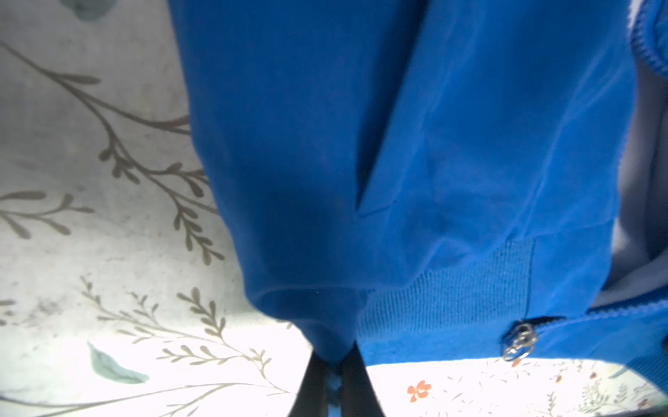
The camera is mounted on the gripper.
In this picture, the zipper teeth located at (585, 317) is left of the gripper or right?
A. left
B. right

B.

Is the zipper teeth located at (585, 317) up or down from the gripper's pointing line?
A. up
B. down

B.

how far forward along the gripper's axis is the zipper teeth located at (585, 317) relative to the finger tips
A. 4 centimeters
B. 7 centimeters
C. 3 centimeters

A.

